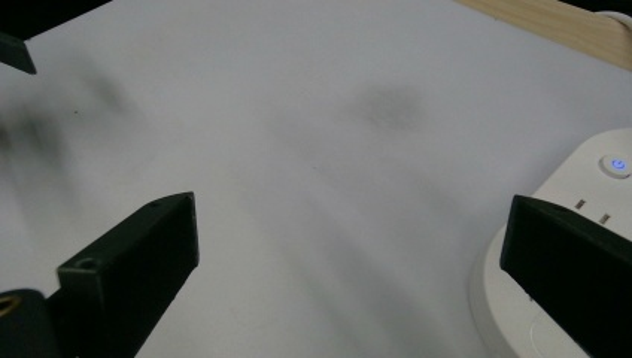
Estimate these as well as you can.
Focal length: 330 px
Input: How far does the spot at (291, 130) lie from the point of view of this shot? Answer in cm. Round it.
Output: 28 centimeters
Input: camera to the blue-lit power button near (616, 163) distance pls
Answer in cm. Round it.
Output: 19 centimeters
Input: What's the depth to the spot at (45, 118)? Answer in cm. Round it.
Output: 34 centimeters
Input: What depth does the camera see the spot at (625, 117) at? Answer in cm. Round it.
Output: 25 centimeters
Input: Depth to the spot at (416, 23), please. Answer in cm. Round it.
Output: 34 centimeters
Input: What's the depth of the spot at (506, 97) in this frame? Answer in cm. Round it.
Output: 27 centimeters
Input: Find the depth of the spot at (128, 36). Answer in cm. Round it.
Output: 40 centimeters
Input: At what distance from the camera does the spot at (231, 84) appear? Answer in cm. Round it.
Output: 33 centimeters
